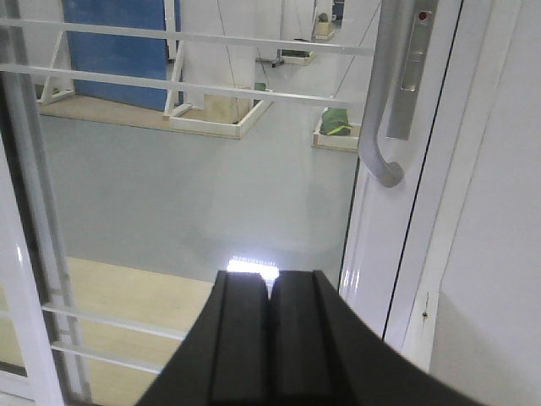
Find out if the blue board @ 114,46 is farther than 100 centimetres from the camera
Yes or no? no
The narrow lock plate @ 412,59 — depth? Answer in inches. 19.8 inches
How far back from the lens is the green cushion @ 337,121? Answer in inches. 22.4 inches
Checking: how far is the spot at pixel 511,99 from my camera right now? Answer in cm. 50.5 centimetres
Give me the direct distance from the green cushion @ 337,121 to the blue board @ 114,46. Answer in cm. 33.1 centimetres
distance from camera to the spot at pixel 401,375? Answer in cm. 7.2 centimetres
